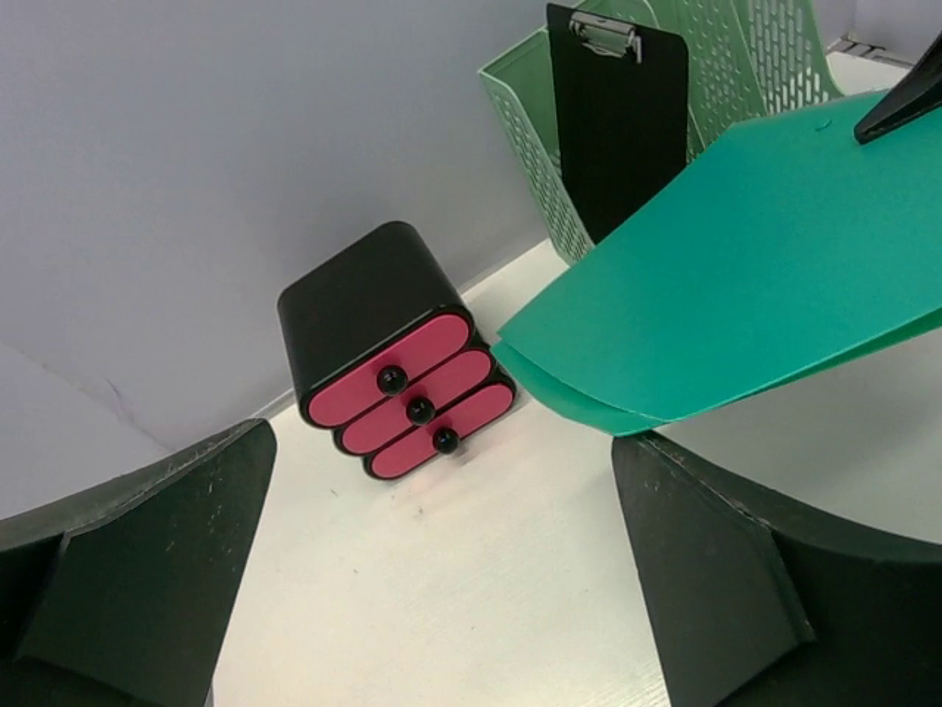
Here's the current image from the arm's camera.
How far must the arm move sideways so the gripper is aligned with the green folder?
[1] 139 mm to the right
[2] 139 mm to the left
1
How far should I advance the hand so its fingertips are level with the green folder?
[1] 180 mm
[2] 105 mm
2
